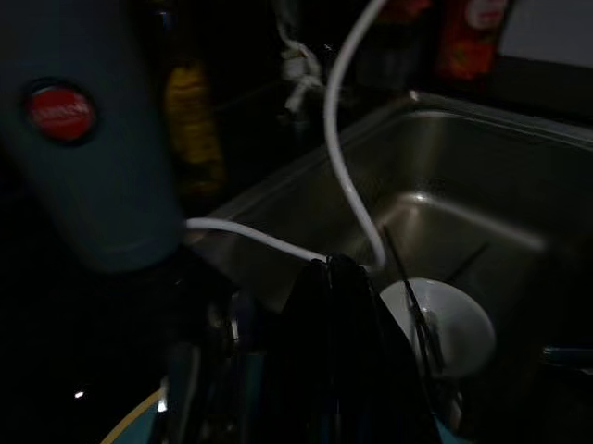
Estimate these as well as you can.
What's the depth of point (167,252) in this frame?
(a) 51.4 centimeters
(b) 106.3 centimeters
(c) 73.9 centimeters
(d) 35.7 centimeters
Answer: d
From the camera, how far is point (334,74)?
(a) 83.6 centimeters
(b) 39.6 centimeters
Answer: b
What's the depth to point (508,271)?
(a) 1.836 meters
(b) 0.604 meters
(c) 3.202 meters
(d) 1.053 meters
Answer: b
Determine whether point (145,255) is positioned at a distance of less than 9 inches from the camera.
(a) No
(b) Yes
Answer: a
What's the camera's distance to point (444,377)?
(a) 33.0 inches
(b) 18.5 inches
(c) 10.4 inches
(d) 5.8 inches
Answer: b
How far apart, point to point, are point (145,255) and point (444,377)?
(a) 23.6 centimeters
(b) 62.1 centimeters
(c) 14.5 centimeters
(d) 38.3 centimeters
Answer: d
